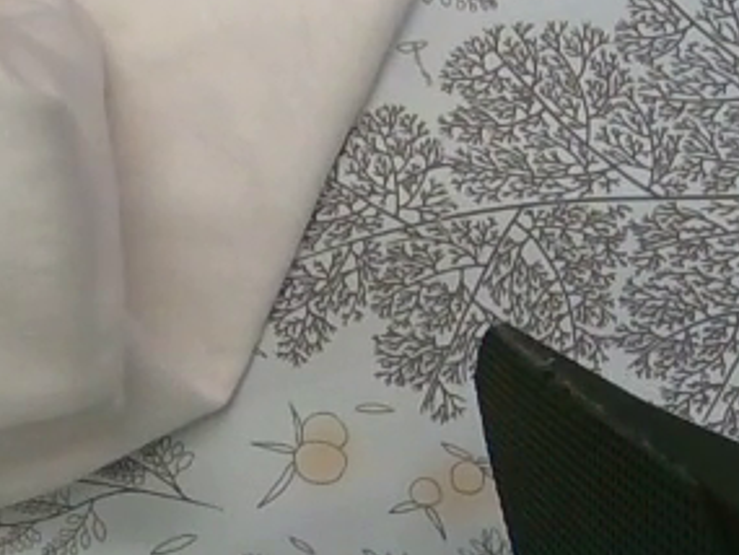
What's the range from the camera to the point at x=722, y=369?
0.213 m.

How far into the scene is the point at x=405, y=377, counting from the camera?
0.220 m.

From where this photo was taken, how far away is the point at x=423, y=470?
0.217 m.

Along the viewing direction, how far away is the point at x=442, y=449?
0.217 m.

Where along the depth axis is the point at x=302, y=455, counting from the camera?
0.220 m.

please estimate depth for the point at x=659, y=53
0.223 m.

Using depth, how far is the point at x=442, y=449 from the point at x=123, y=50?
0.118 m.

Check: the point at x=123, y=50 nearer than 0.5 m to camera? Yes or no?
Yes.

